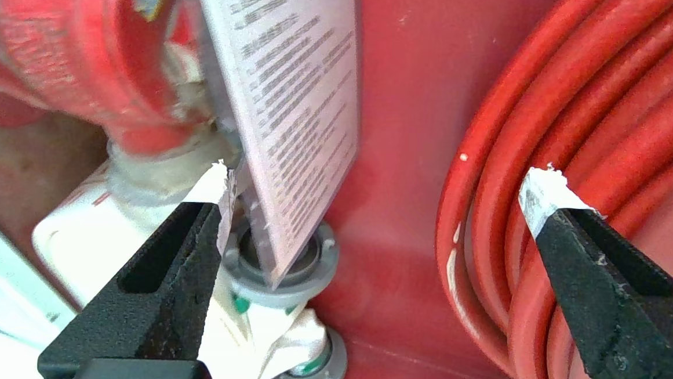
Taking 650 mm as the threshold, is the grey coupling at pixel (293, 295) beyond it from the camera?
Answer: no
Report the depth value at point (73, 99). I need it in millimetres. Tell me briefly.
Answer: Along the camera's viewing axis, point (73, 99) is 197 mm out.
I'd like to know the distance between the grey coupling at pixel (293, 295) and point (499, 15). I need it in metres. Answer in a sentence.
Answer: In the real scene, the grey coupling at pixel (293, 295) and point (499, 15) are separated by 0.242 m, point to point.
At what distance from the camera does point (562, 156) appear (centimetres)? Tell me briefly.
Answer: The z-distance from the camera to point (562, 156) is 17.1 cm.
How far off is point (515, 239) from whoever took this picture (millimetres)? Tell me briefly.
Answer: The range from the camera to point (515, 239) is 209 mm.
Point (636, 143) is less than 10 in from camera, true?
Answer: yes
